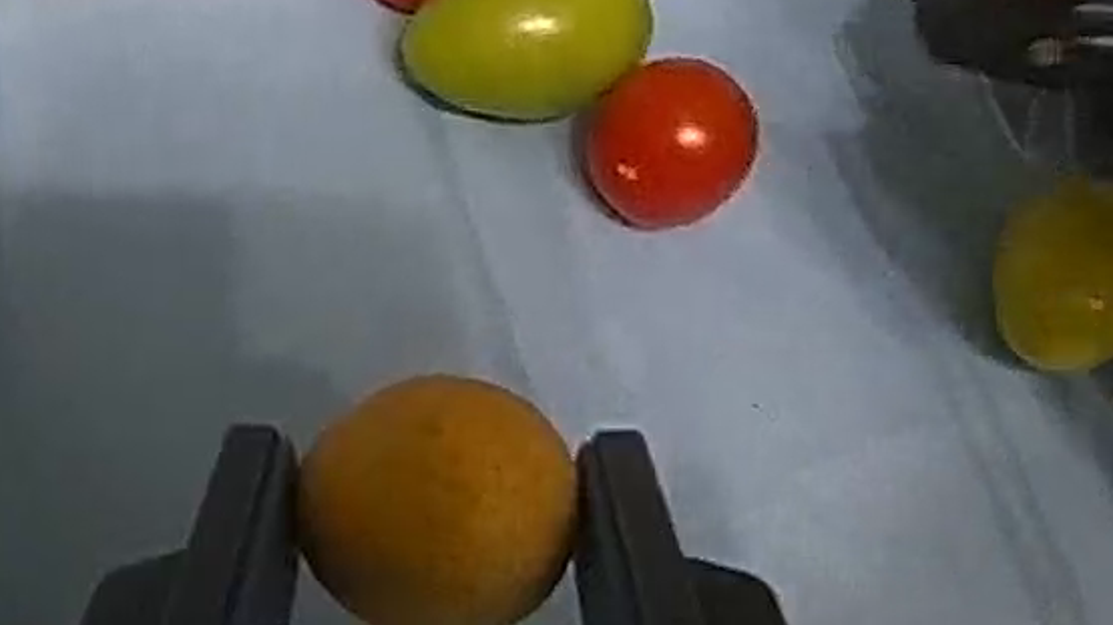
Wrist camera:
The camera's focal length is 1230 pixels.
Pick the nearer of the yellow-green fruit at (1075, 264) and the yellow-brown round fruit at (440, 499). the yellow-brown round fruit
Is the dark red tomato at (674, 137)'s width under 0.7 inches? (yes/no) no
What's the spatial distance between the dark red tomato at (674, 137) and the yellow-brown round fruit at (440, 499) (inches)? approx. 5 inches
